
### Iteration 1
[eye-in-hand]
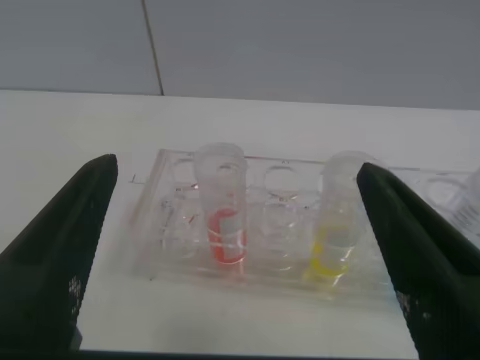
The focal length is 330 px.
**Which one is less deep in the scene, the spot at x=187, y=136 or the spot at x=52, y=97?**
spot at x=187, y=136

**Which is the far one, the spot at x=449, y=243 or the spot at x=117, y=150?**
spot at x=117, y=150

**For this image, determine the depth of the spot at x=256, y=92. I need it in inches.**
16.5


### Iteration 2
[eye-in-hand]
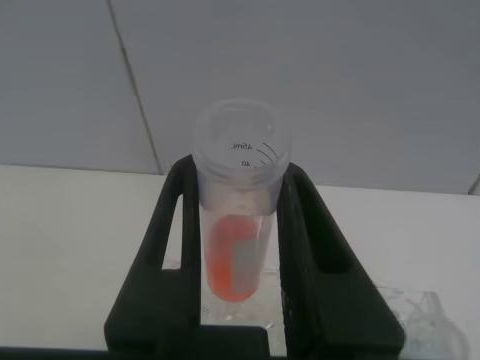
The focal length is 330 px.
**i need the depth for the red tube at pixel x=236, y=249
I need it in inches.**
5.2

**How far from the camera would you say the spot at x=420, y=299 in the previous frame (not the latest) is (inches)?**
3.4


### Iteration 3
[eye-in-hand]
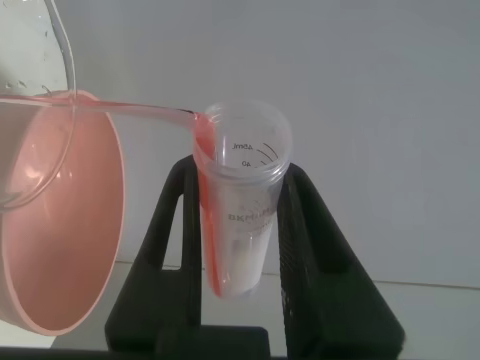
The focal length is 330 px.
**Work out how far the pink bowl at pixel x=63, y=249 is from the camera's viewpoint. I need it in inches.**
9.5

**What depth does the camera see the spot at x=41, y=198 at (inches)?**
8.9

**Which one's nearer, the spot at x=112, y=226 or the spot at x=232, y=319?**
spot at x=112, y=226


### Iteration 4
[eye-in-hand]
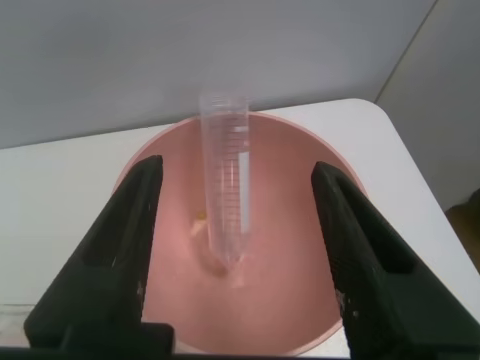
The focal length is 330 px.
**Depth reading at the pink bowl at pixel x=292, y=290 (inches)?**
8.3

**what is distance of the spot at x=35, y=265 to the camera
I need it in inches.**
9.0

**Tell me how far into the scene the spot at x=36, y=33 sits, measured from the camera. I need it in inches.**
7.8


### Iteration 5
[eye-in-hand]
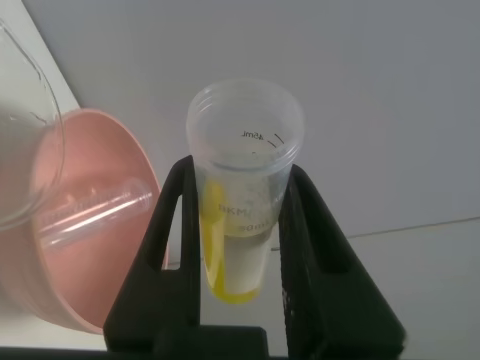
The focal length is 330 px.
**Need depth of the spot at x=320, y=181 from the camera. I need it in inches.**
13.8

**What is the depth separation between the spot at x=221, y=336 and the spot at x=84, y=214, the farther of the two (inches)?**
7.3

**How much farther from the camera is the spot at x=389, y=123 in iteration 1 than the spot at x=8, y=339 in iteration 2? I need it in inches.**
3.1

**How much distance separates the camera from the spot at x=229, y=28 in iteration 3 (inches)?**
10.6

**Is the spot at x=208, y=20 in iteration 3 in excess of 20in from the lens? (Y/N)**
N

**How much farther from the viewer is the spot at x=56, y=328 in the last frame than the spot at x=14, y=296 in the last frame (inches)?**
2.3

